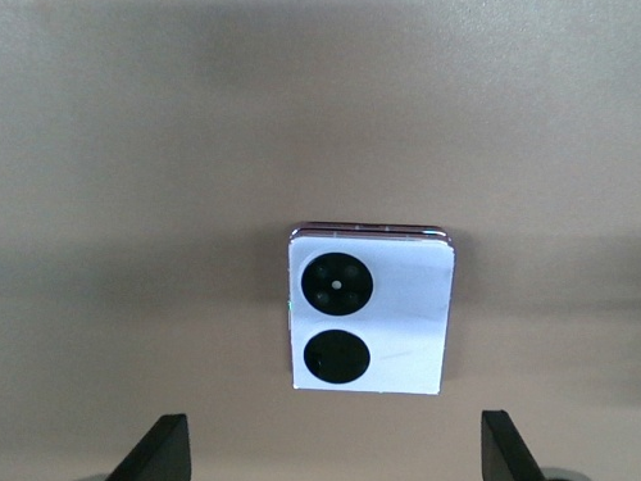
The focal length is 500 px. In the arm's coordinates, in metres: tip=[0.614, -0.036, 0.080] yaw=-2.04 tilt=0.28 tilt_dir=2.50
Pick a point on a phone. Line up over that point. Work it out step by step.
Phone: at (369, 285)
Where the gripper would land: (351, 306)
Error right in the image ≈ 0.009 m
Error up in the image ≈ 0.011 m
Image right, in the arm's axes = (cos(yaw), sin(yaw)) = (cos(-2.04), sin(-2.04)) = (-0.452, -0.892)
Image up, in the arm's axes = (-sin(yaw), cos(yaw)) = (0.892, -0.452)
Move = error right * image right + error up * image up = 0.009 * (-0.452, -0.892) + 0.011 * (0.892, -0.452) = (0.006, -0.013) m
New position = tip + move = (0.614, -0.036) + (0.006, -0.013) = (0.620, -0.049) m
Length of the move = sqrt(0.006^2 + (-0.013)^2) = 0.014 m
Already lined up (within 0.02 m)? 0.014 < 0.02, so yes
